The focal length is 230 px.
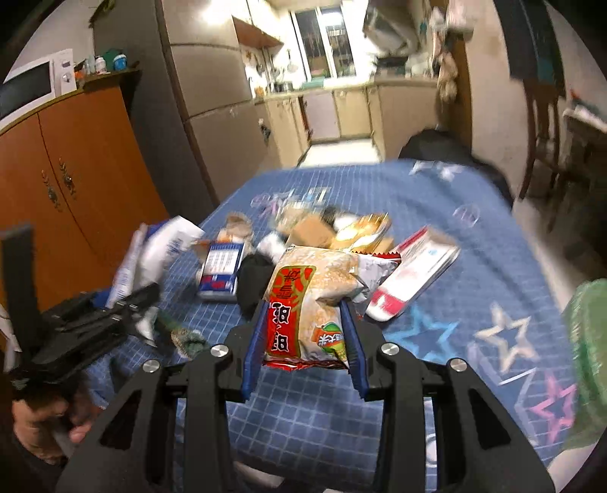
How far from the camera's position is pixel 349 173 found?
465mm

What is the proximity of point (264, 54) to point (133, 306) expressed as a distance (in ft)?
11.902

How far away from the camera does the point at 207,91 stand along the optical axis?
29.28 inches

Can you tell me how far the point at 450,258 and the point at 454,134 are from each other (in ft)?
4.894

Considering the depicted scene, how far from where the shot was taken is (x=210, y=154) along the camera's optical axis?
2.753ft

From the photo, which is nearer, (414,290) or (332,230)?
(414,290)

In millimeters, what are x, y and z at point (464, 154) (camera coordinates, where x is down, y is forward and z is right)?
(-560, 1037, 926)

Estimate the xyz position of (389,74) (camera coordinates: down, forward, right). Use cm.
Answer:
(-149.9, 146.9, 71.5)

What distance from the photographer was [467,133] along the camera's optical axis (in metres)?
1.050

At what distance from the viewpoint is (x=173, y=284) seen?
302 mm

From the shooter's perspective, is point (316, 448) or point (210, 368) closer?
point (210, 368)

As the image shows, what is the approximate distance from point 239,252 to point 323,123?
9.771 ft

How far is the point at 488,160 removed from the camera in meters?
1.076

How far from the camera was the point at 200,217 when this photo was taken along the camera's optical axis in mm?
976

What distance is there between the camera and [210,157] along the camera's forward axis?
0.840 meters

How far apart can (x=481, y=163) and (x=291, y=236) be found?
53.60 inches

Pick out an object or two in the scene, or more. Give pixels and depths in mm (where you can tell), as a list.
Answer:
- gold wrapper [360,231]: 244 mm
- orange cabinet [76,170]
- wooden chair [542,125]
- green bag [587,360]

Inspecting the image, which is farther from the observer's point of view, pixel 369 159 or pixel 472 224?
pixel 369 159
